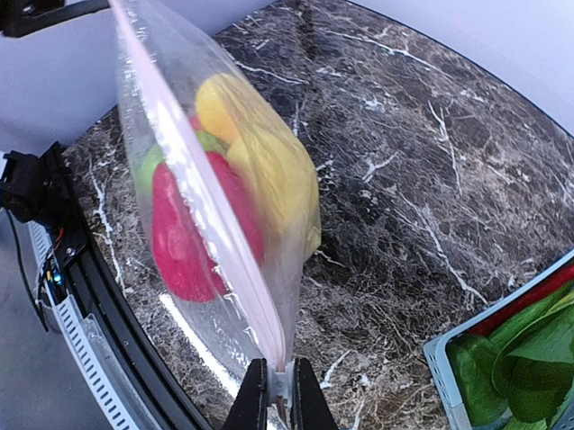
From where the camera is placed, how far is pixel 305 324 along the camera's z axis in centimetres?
32.9

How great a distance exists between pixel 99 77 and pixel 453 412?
0.759 meters

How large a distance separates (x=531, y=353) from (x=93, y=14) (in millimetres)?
760

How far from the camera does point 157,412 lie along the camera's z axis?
300mm

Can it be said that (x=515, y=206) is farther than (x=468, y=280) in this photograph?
Yes

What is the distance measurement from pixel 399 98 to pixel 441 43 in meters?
0.217

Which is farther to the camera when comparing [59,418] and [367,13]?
[367,13]

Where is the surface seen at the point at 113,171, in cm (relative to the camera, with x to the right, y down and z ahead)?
(-29.3, -7.4, 46.4)

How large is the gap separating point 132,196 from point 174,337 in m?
0.227

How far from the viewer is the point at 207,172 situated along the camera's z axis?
107mm

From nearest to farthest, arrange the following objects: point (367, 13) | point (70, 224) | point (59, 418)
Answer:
point (59, 418) → point (70, 224) → point (367, 13)

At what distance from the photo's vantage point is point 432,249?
0.344 metres

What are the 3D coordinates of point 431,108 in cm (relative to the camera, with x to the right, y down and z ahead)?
(22.7, -16.7, 43.1)

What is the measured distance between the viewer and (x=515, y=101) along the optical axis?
419 millimetres

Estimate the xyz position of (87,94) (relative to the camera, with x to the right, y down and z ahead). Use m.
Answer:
(-0.412, -0.251, 0.516)

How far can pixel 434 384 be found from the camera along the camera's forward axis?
280 millimetres

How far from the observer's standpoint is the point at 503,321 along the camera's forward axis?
0.272 meters

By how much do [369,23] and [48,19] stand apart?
58.9 cm

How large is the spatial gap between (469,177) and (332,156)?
7.68 inches

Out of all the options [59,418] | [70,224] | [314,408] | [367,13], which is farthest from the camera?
[367,13]

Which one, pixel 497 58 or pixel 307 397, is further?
pixel 497 58

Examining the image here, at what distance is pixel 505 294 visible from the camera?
305 mm

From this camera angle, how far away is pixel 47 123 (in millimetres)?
486
